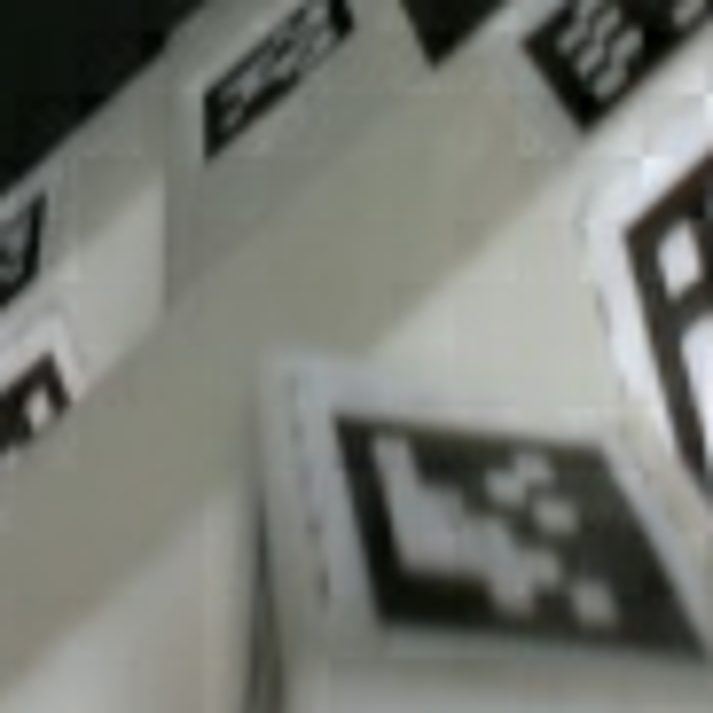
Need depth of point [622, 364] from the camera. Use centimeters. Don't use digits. Nine centimetres.
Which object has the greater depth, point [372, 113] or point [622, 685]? Point [372, 113].
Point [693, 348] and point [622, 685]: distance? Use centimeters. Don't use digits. Three centimetres.
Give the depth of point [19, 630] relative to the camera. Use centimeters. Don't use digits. Ten centimetres.
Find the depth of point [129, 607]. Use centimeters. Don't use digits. Nine centimetres.
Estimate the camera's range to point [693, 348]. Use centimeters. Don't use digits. Nine centimetres.
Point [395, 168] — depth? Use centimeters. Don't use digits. Ten centimetres.
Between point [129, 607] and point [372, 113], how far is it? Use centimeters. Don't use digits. Five centimetres.
